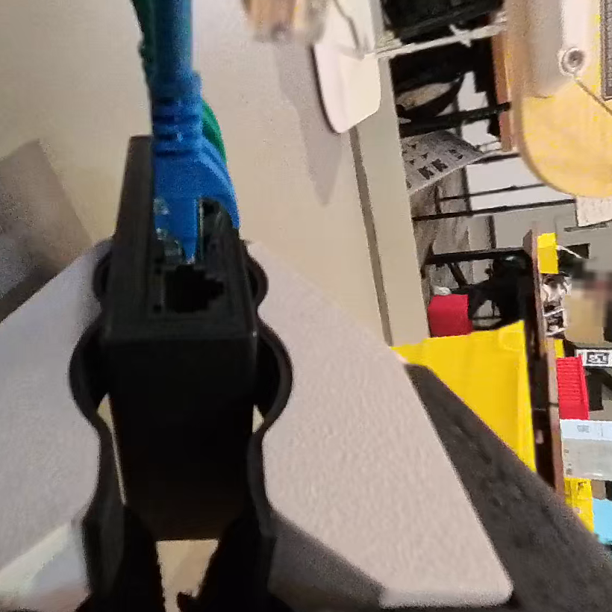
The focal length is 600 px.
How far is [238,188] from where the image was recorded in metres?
0.267

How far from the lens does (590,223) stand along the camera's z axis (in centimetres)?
350.7

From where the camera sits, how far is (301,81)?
35.7 cm

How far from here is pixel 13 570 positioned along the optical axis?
6.0 cm

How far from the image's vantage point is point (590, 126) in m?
0.355

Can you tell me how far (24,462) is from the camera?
7.2 cm

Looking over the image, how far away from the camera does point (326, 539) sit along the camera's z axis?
7.0 centimetres
